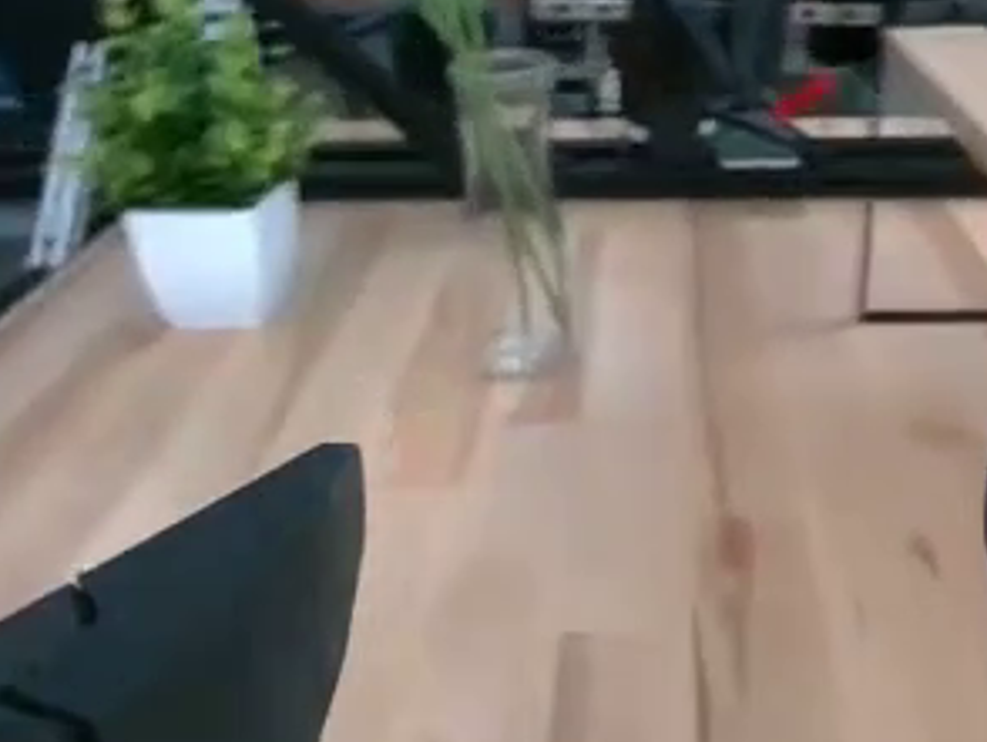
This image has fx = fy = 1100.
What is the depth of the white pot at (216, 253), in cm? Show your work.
Actual span ≈ 7.6 cm
Edge pixels: (143, 276), (296, 252)
Span in the image = √((296 - 143)² + (276 - 252)²) = 155 px
Distance from the camera = focal length × actual span / span in the image = 1100 × 7.6 / 155 = 53.9 cm
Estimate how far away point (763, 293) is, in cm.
58.3
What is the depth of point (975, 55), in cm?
45.7
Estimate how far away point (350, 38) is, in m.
0.704
